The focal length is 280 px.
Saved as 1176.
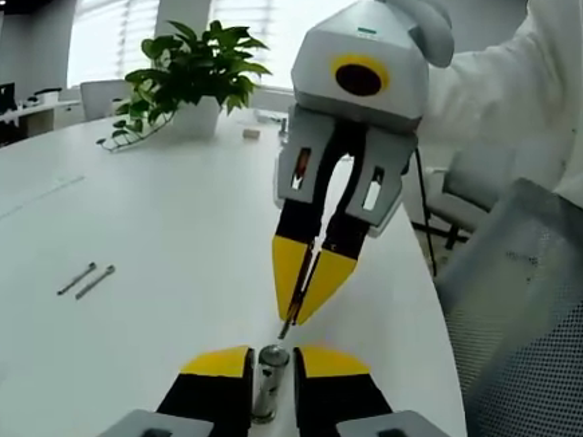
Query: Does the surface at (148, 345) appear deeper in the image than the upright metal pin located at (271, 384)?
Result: yes
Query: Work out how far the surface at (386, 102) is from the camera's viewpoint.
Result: 13.0 cm
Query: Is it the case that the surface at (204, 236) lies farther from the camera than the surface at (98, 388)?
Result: yes
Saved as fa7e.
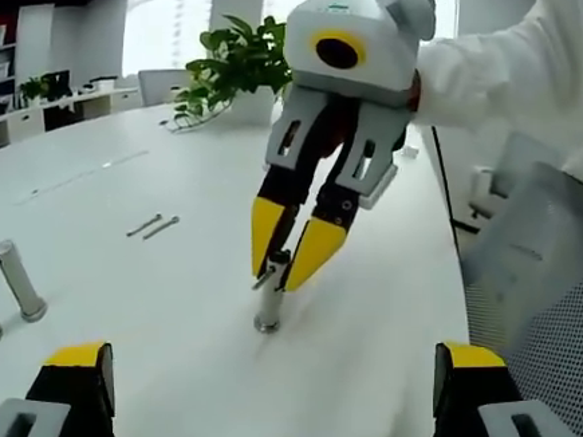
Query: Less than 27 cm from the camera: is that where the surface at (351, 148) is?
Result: yes
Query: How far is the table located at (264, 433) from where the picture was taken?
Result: 12.3 cm
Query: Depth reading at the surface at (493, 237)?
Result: 27.1 cm
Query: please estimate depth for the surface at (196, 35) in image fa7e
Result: 259.4 cm
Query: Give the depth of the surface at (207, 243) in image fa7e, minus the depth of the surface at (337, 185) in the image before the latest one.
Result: -28.1 cm
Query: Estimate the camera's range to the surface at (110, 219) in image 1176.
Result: 30.3 cm
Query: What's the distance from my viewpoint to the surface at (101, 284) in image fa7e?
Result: 19.5 cm
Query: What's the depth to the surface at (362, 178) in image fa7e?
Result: 17.2 cm
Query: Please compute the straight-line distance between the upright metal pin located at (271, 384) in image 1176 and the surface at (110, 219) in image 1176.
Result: 29.4 cm
